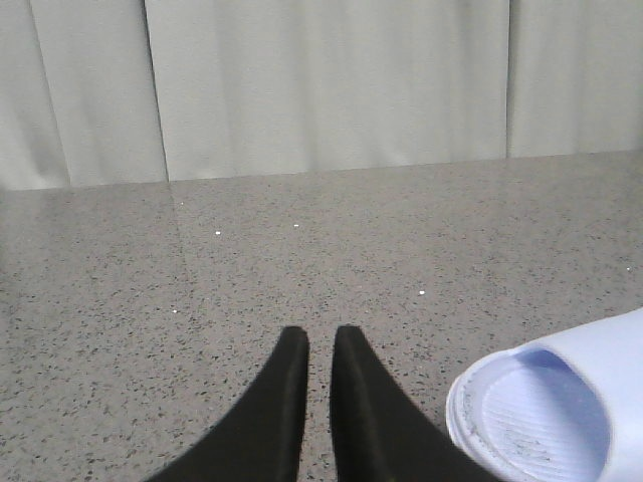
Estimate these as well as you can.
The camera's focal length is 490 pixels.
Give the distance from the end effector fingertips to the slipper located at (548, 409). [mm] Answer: About 138 millimetres from the slipper located at (548, 409).
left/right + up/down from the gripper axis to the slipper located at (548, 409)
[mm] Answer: The gripper should go 95 millimetres right and 74 millimetres down.
